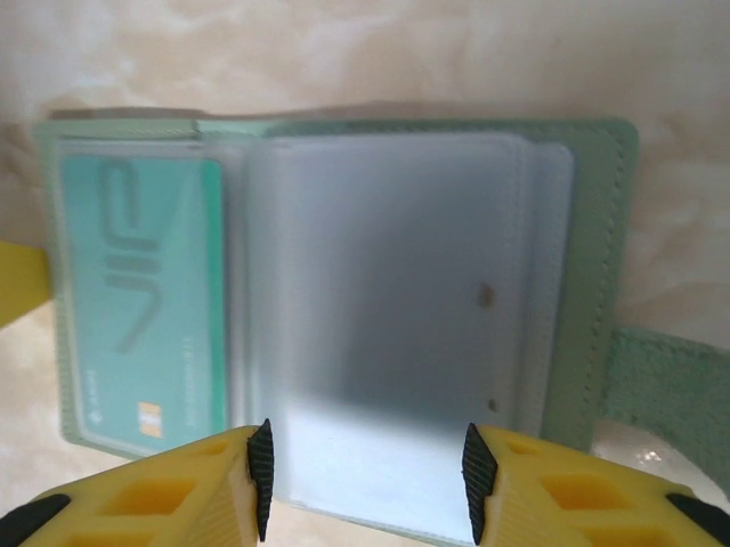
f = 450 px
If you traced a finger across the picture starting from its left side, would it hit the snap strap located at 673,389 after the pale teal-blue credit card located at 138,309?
yes
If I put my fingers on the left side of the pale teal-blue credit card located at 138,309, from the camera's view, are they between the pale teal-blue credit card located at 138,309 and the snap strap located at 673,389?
no
